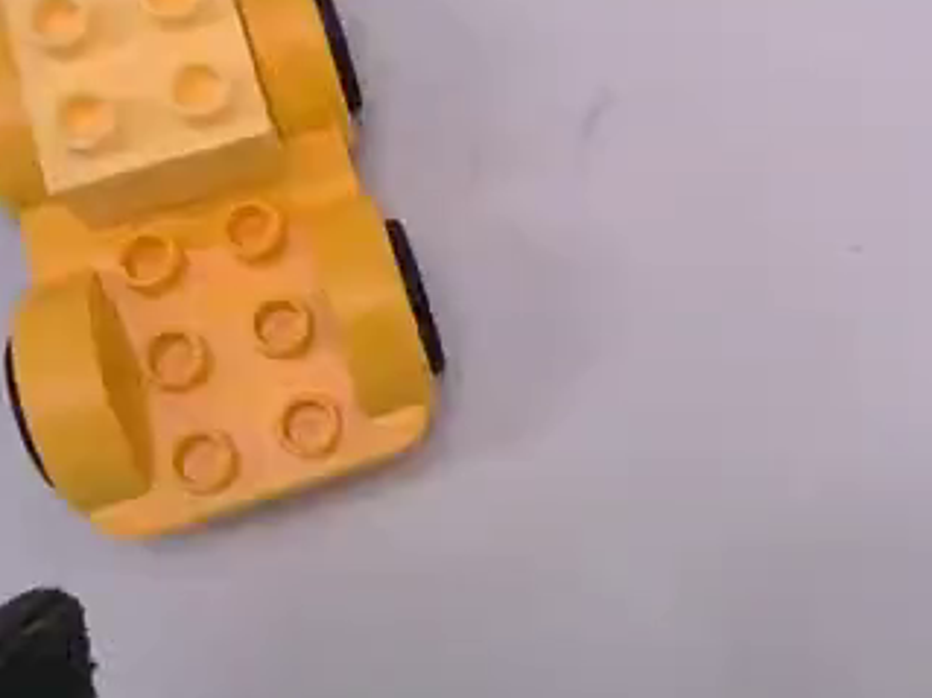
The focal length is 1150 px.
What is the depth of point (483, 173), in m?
0.208
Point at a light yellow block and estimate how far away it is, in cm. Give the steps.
Location: (138, 74)
Edge pixels: (25, 96), (246, 41)
Apparent span = sqrt((246 - 25)^2 + (96 - 41)^2) = 228 px
Real span ≈ 3.2 cm
Distance from the camera = focal length * real span / apparent span = 1150 * 3.2 / 228 = 16.1 cm
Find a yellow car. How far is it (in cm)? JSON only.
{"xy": [223, 349], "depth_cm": 17.3}
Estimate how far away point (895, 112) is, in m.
0.223
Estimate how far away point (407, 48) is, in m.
0.213
